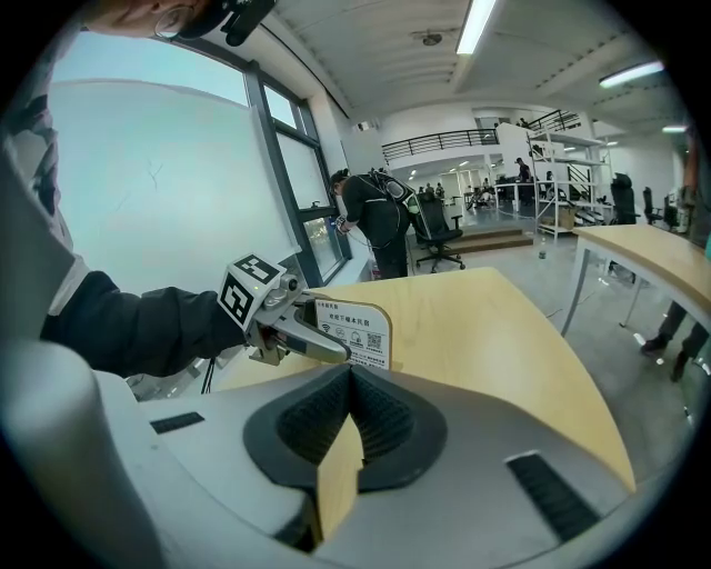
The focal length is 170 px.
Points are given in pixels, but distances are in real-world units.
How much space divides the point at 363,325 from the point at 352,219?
1168 millimetres

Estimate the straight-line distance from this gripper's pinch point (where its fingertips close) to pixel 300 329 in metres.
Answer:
0.097

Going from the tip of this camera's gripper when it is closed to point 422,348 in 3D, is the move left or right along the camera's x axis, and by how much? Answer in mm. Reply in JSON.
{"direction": "right", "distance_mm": 125}

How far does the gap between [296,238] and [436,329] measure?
1200 mm

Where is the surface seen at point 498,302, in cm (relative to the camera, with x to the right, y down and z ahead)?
(29.5, 3.5, 27.2)

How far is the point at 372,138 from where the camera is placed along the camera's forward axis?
152.7 cm

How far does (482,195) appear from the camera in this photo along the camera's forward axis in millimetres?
3881

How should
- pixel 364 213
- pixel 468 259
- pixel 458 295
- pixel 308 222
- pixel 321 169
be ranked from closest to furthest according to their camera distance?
1. pixel 458 295
2. pixel 364 213
3. pixel 308 222
4. pixel 321 169
5. pixel 468 259

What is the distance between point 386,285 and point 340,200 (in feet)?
5.765

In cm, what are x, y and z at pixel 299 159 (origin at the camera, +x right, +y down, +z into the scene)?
(-50.2, -122.9, 137.3)

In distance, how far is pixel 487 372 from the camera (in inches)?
7.03

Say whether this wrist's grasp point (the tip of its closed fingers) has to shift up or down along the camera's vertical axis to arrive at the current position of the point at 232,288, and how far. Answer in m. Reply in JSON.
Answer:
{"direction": "up", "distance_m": 0.049}

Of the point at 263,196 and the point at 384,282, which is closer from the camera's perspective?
the point at 384,282

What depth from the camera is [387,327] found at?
0.630 ft

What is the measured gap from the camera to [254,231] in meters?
0.928

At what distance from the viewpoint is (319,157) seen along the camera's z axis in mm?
1679

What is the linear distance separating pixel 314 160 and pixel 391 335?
2.135 metres

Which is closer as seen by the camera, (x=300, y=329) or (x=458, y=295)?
(x=300, y=329)

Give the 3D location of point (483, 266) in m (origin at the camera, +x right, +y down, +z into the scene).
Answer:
(1.659, -0.242, 1.771)

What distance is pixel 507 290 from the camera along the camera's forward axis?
0.948 ft

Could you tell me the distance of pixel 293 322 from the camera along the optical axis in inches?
7.73

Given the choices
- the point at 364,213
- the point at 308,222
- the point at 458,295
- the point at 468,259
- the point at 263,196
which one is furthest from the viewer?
the point at 468,259

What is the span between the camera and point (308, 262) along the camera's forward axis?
1.300 metres

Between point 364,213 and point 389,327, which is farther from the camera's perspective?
point 364,213

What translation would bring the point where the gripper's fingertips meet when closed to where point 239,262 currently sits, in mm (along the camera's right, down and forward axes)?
(-137, -82, 86)

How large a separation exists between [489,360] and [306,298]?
29.1 cm

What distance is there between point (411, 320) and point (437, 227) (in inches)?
87.68
